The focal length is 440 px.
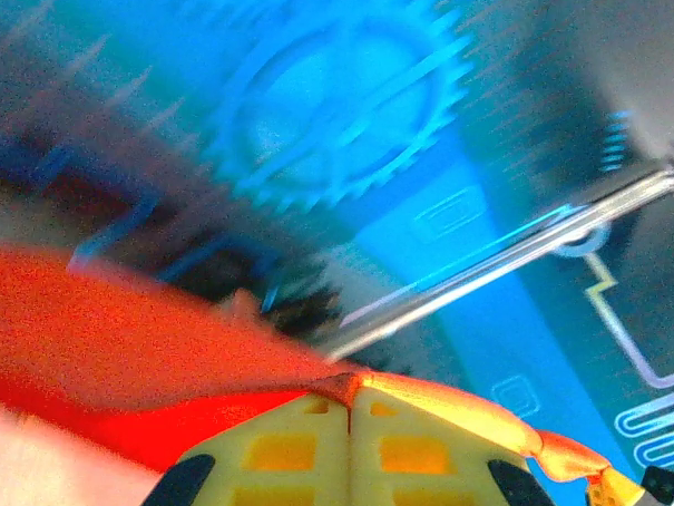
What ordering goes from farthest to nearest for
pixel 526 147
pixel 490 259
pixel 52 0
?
pixel 490 259 > pixel 526 147 > pixel 52 0

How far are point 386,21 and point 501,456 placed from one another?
38.6 centimetres

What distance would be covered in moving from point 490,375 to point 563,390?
0.134 meters

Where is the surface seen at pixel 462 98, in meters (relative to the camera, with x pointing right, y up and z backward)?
(0.143, 0.175, -0.487)

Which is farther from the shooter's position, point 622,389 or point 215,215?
point 622,389

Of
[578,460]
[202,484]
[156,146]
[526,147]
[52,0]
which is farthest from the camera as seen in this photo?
[526,147]

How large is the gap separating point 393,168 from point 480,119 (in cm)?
12.1

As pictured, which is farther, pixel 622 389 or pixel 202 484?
pixel 622 389

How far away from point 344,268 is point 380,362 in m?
0.347

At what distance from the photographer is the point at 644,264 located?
812 millimetres

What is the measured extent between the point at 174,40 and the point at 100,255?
11.35 inches

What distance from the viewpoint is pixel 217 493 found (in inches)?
2.17

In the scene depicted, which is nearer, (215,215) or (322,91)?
(322,91)

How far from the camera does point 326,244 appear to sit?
26.23 inches

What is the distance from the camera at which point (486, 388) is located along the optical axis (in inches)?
34.73

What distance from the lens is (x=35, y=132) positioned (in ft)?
1.146

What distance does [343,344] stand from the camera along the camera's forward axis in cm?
102.6

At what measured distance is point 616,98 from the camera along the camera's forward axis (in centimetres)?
58.0

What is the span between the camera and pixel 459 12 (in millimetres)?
387

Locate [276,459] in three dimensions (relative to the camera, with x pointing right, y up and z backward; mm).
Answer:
(-10, -34, -72)

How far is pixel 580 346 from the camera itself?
32.35 inches

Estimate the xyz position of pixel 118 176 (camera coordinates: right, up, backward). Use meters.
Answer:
(-0.211, 0.074, -0.418)

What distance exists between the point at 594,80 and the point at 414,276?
1.554ft
